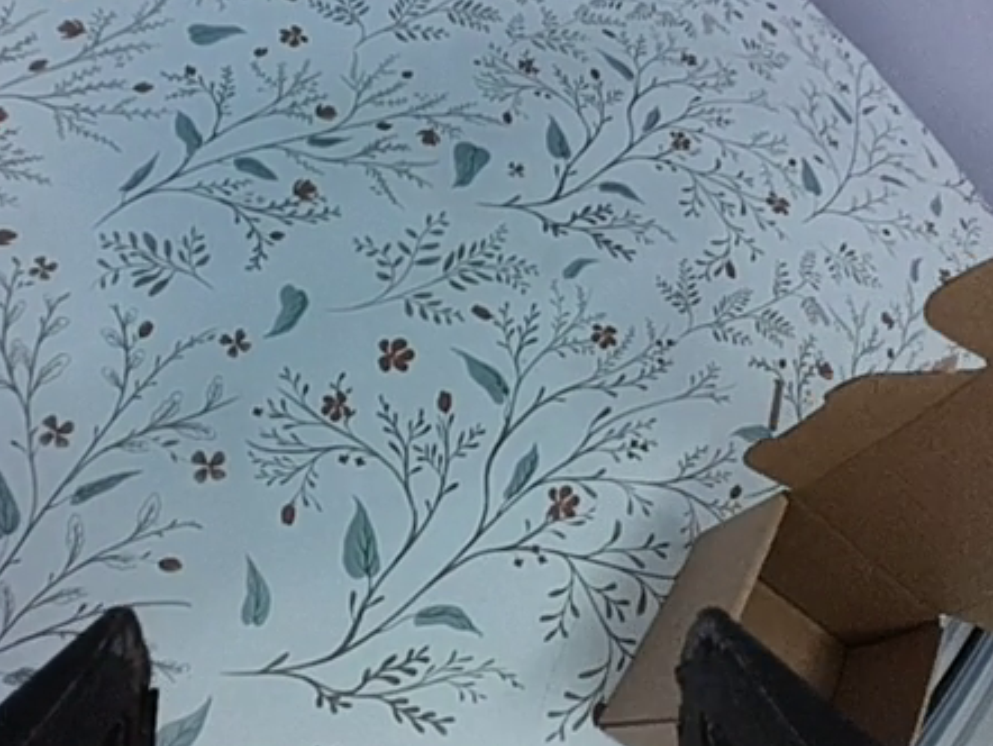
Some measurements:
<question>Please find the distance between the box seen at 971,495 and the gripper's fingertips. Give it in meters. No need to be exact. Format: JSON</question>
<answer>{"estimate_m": 0.22}</answer>
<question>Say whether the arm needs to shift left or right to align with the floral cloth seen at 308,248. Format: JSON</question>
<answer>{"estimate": "left"}</answer>
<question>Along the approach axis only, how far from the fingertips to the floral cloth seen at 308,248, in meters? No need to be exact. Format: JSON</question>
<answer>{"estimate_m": 0.26}</answer>
